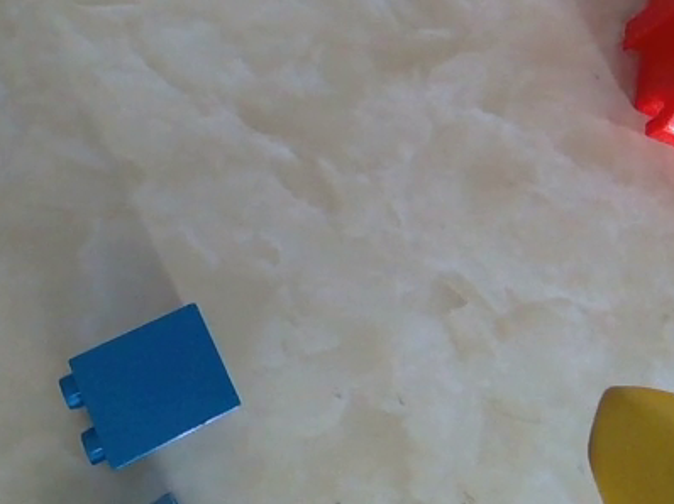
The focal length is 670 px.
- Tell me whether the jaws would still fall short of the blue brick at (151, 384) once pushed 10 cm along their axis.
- No.
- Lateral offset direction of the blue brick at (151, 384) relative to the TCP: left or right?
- Left.
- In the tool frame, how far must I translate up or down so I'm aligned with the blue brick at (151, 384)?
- Down: 6.0 cm.
